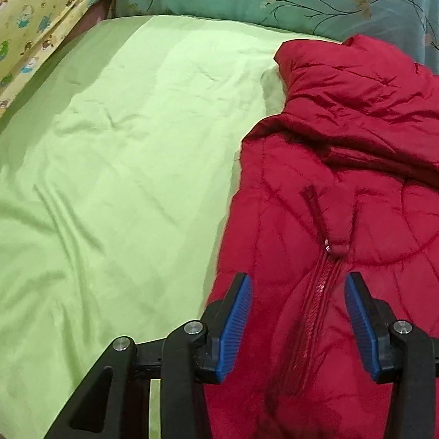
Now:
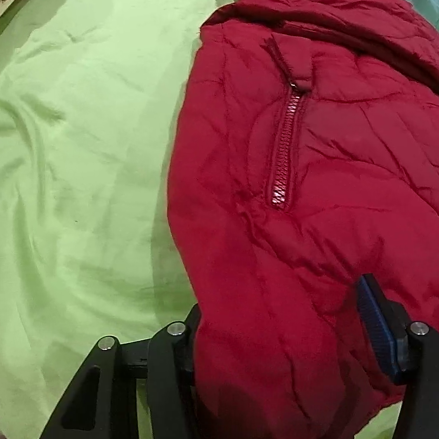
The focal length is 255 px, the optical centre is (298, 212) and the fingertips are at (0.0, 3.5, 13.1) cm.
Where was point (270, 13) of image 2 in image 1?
[316, 135]
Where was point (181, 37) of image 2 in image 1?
[223, 147]
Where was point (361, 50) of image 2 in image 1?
[408, 177]
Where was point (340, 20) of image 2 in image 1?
[389, 147]
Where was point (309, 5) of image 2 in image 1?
[358, 124]
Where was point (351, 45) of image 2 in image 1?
[399, 172]
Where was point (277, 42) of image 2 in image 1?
[318, 194]
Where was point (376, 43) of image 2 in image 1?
[424, 169]
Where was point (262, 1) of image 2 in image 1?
[308, 116]
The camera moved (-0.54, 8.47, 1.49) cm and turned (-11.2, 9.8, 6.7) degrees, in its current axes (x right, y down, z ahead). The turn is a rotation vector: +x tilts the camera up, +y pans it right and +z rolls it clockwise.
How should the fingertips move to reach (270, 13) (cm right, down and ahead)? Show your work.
Match in image 1: (316, 135)
Lens distortion: too large to triangulate
Estimated depth ≈ 19.9 cm
Right of the camera ≈ -2.8 cm
Down from the camera ≈ -20.3 cm
From the fingertips = (right, down, depth) - fingertips = (-2.8, -20.3, 19.9) - (0.0, 3.5, 13.1) = (-2.8, -23.8, 6.8) cm
Between the fingers? no
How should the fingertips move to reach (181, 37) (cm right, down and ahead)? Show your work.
Match in image 1: (223, 147)
Lens distortion: too large to triangulate
Estimated depth ≈ 19.7 cm
Right of the camera ≈ -12.1 cm
Down from the camera ≈ -18.2 cm
From the fingertips = (right, down, depth) - fingertips = (-12.1, -18.2, 19.7) - (0.0, 3.5, 13.1) = (-12.1, -21.7, 6.6) cm
Between the fingers? no
